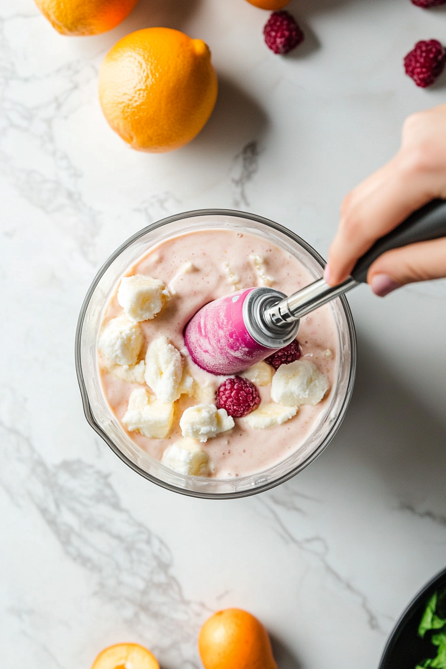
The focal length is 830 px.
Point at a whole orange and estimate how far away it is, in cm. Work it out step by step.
Location: (158, 88)
Edge pixels: (147, 150), (167, 28)
Apparent span = √((167 − 147)² + (150 − 28)²) = 124 px
True span ≈ 7.2 cm
Depth = focal length × true span / apparent span = 830 × 7.2 / 124 = 48.2 cm
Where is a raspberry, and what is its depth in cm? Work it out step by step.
Location: (237, 396)
Edge pixels: (216, 394), (259, 400)
Apparent span = √((259 − 216)² + (400 − 394)²) = 43 px
True span ≈ 2.5 cm
Depth = focal length × true span / apparent span = 830 × 2.5 / 43 = 48.3 cm
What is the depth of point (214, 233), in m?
0.49
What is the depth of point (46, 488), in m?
0.53
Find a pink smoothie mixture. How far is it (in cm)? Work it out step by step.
Location: (188, 293)
Edge pixels: (200, 231), (251, 474)
Apparent span = √((251 − 200)² + (474 − 231)²) = 248 px
True span ≈ 14.4 cm
Depth = focal length × true span / apparent span = 830 × 14.4 / 248 = 48.2 cm
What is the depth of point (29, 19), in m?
0.53
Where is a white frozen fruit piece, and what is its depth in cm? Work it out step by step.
Location: (164, 369)
Edge pixels: (160, 336), (167, 401)
Apparent span = √((167 − 160)² + (401 − 336)²) = 65 px
True span ≈ 3.7 cm
Depth = focal length × true span / apparent span = 830 × 3.7 / 65 = 47.2 cm
